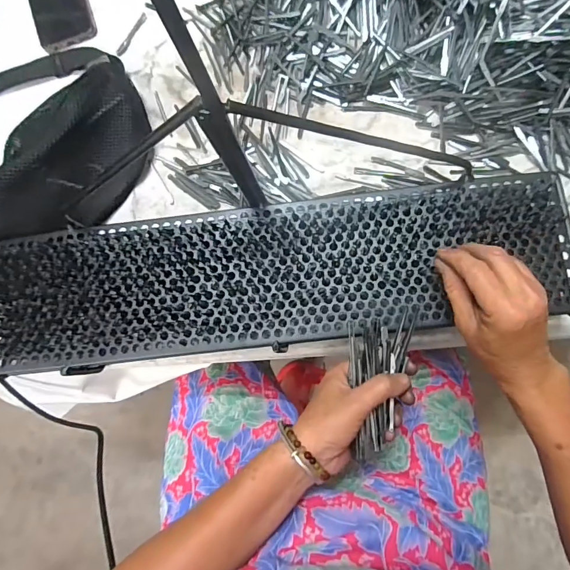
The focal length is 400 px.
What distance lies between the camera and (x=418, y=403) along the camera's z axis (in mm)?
481

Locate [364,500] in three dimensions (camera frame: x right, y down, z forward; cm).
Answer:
(7.2, 19.2, 35.7)

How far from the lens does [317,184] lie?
47.8cm

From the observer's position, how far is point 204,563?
0.316m

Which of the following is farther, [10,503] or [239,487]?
[10,503]

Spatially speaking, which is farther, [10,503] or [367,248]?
[10,503]

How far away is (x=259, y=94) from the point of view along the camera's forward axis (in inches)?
19.91

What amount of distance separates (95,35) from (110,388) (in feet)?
1.561

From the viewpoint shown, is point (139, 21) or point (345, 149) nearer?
point (345, 149)

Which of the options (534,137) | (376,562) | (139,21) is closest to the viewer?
(376,562)

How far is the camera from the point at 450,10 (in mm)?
454

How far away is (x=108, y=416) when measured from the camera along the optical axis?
1.062 meters

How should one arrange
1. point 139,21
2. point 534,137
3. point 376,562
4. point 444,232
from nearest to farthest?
point 376,562 < point 444,232 < point 534,137 < point 139,21

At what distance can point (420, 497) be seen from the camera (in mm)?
435

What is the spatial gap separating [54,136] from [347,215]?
335mm

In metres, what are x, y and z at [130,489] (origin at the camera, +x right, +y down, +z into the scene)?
(-0.399, 0.532, 1.094)

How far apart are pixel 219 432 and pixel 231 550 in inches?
6.72

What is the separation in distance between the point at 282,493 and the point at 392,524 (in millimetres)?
97

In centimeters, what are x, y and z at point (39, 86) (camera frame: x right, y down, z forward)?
(-31.9, -26.1, 54.2)

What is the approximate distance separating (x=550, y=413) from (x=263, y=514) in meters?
0.242

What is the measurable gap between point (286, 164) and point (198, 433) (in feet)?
1.113

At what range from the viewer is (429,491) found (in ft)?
1.436

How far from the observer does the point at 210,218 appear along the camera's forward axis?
0.417 m
